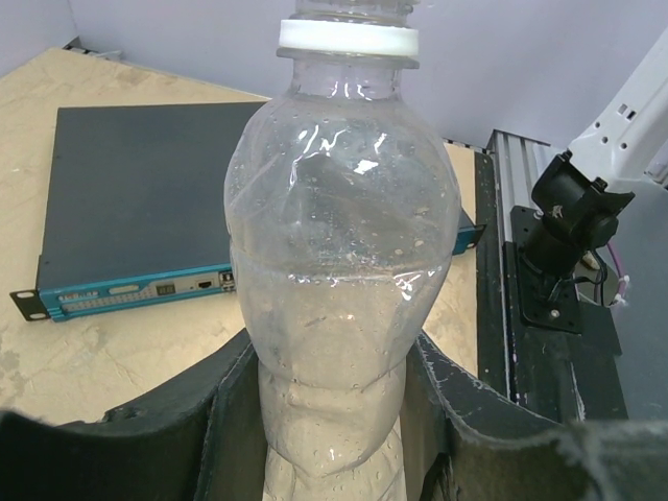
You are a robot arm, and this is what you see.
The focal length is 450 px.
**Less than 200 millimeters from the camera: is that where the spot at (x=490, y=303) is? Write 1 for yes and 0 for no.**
0

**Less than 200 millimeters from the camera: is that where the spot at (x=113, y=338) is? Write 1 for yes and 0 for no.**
0

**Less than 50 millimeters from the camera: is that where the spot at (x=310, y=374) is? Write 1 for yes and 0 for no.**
0

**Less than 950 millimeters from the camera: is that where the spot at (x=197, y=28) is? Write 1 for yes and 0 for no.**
1

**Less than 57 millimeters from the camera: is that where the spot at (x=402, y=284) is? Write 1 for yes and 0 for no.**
0

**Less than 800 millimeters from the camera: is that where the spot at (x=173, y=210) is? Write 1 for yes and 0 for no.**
1

